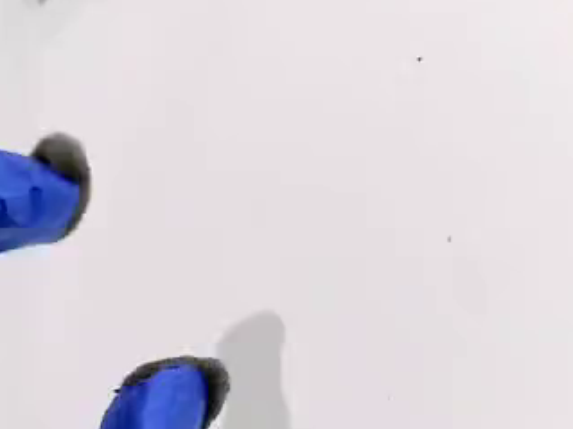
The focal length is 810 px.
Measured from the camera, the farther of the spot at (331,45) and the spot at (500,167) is the spot at (331,45).
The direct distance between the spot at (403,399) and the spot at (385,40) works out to 7.1 centimetres.
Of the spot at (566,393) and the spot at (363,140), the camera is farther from the spot at (363,140).
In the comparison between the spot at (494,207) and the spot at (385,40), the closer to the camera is the spot at (494,207).
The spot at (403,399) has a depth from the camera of 13.7 centimetres.
